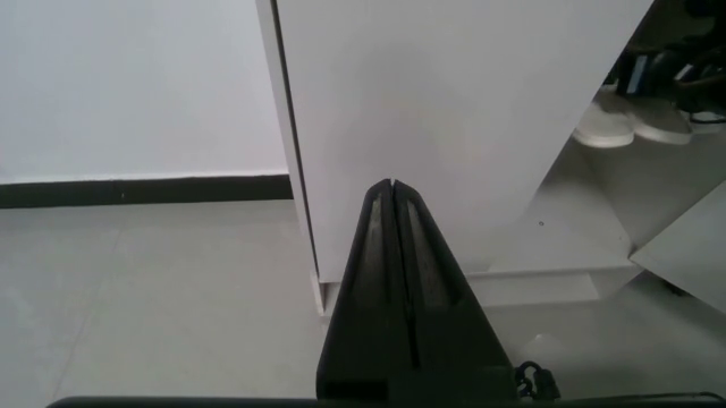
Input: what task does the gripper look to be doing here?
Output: probably opening or closing a shoe cabinet
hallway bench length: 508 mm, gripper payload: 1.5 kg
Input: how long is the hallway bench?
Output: 508 mm
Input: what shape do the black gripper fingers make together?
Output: a wedge tapering to a point
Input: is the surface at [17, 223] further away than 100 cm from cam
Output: no
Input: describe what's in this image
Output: A black gripper points toward a white cabinet on a pale floor, with an open section on the right showing footwear on a shelf.
